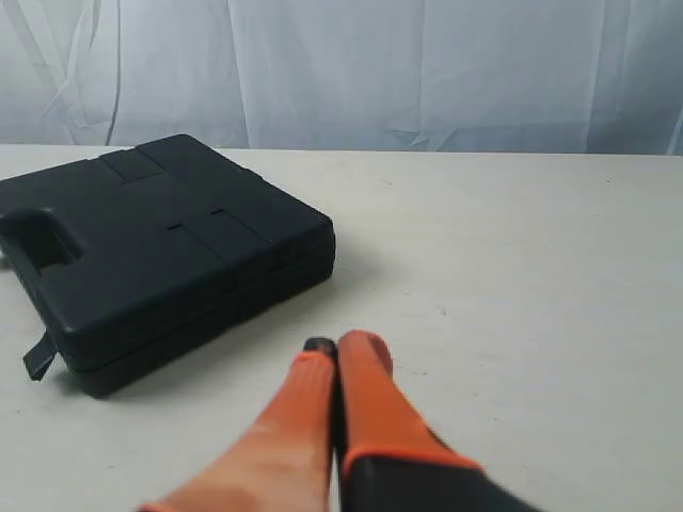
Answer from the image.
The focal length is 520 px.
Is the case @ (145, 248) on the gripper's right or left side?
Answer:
left
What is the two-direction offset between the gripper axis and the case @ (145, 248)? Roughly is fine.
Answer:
left 0.13 m and down 0.06 m
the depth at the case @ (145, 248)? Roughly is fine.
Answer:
0.36 m
